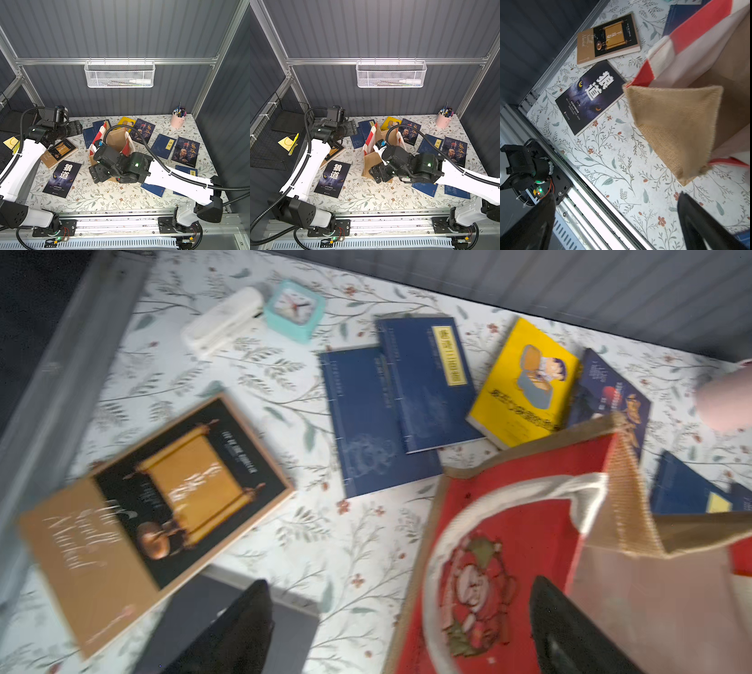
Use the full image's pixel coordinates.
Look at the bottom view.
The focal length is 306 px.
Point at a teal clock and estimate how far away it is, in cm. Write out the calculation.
Position in the image: (295, 310)
Endpoints: (269, 299), (318, 324)
Size in the image = sqrt((318 - 269)**2 + (324 - 299)**2) = 55 px
Physical size ~ 6.9 cm
Depth = focal length * physical size / size in the image = 306 * 6.9 / 55 = 38.4 cm
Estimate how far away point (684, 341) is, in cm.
59.0
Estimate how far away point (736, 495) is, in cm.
50.2
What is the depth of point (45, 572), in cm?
28.6
